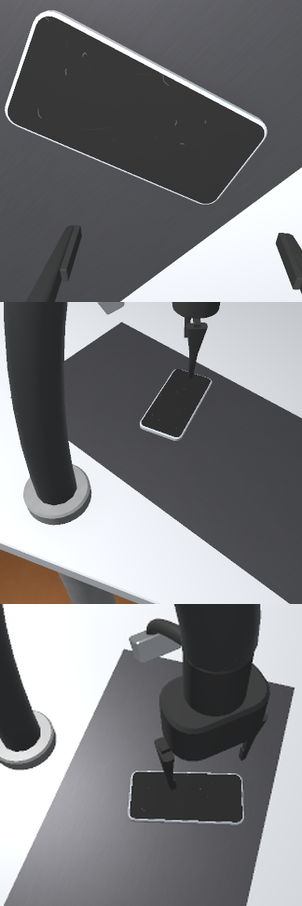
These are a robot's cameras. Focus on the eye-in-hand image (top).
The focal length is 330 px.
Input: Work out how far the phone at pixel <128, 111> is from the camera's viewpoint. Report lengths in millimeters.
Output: Its depth is about 194 millimeters.
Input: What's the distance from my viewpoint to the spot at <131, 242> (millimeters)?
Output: Approximately 257 millimeters.
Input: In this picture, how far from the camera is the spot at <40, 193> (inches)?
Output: Close to 9.2 inches.
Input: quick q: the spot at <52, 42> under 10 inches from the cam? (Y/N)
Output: Y
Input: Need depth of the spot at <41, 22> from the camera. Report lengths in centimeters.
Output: About 16.9 centimeters.
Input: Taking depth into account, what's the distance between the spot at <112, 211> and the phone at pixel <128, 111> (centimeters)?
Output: roughly 8.4 centimeters
